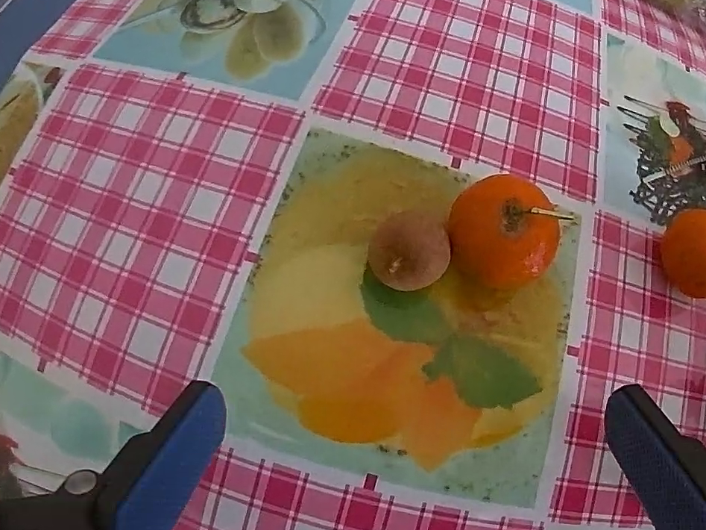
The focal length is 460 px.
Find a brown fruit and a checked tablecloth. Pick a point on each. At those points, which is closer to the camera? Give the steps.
Brown fruit: at (408, 249), depth ≈ 13.9 cm
Checked tablecloth: at (456, 46), depth ≈ 20.2 cm
Compare the depths: 13.9 < 20.2
Closer: brown fruit
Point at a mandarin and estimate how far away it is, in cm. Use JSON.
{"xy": [505, 231], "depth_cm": 13.6}
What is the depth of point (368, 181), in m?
0.169
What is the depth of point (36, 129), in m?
0.153
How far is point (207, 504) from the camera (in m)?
0.119
